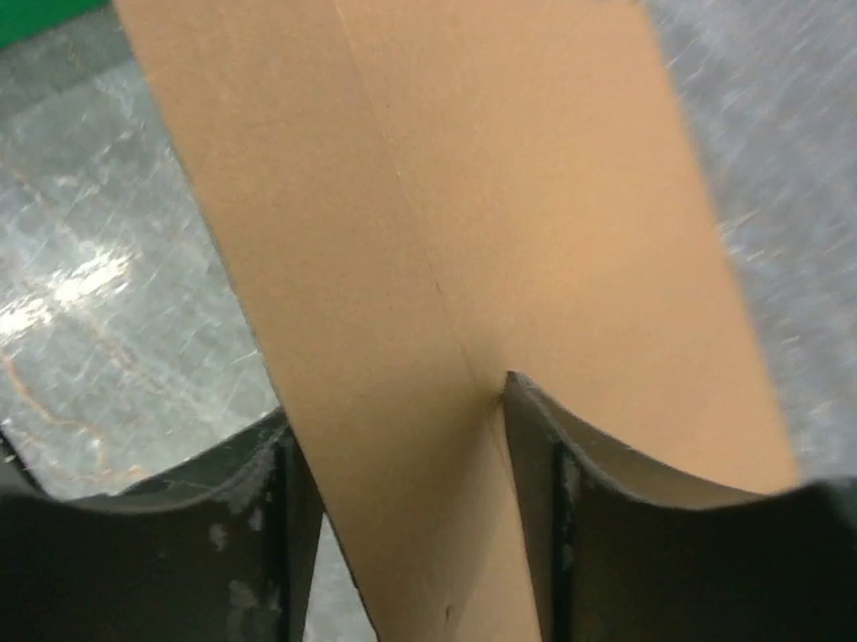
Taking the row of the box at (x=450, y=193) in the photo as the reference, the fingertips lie below it.
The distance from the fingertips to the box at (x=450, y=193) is 60 mm.
